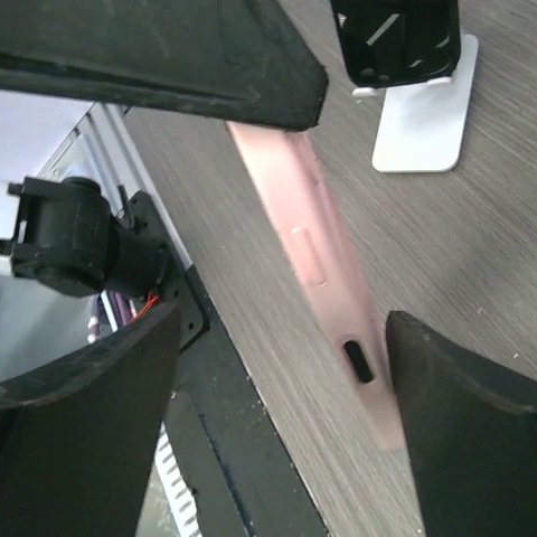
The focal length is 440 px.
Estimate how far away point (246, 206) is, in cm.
41.3
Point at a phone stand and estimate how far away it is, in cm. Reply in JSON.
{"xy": [420, 133], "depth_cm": 32.8}
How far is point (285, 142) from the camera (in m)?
0.09
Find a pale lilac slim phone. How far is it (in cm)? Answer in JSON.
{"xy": [281, 159], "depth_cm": 9.5}
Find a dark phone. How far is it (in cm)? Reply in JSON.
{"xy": [395, 41], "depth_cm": 27.2}
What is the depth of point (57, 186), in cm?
34.5
